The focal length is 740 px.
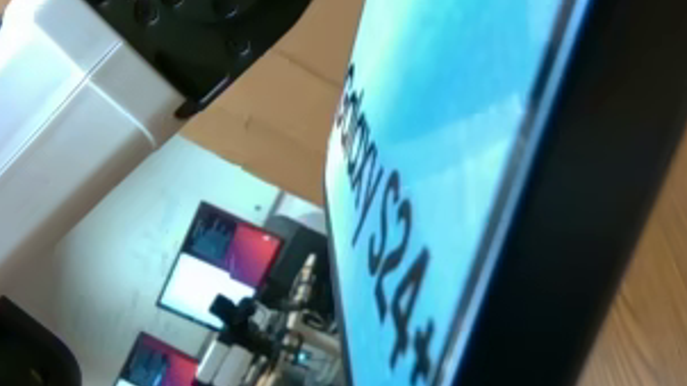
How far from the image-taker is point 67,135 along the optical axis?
0.238 metres

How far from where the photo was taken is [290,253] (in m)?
3.525

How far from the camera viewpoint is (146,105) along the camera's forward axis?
0.229 meters

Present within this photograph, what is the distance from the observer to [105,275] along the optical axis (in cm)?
379.0

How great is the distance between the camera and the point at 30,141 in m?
0.241

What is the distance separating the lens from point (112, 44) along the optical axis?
0.730 ft

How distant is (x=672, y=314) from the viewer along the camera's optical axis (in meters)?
0.505

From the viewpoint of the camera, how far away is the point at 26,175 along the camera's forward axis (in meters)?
0.245

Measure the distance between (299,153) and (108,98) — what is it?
2.232 ft

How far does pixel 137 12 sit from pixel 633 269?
492mm

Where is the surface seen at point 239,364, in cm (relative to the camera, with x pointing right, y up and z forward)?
(-45.9, -77.9, 335.9)

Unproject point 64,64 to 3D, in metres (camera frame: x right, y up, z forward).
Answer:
(-0.082, 0.038, 0.229)

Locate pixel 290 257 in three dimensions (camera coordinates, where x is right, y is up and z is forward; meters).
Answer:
(-0.242, -0.310, 3.521)

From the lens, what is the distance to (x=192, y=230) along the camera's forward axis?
12.138ft
